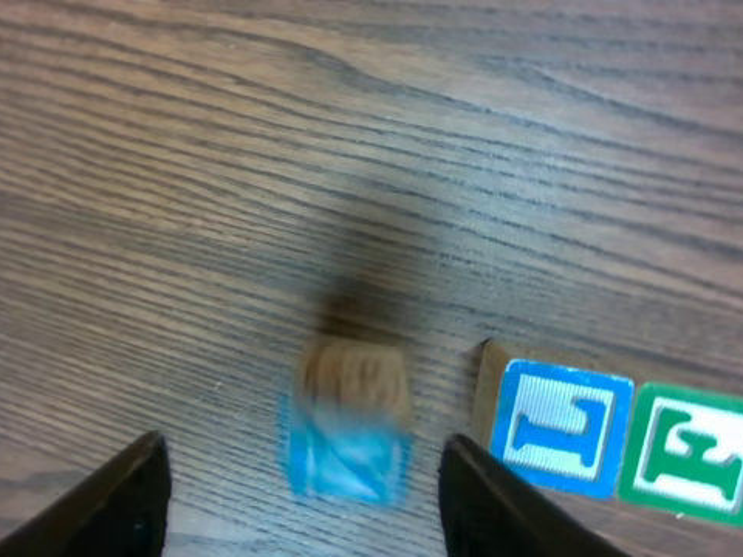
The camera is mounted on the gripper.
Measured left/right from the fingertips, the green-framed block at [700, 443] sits 9.3 centimetres right.
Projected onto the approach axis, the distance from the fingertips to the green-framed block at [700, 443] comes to 1.8 centimetres.
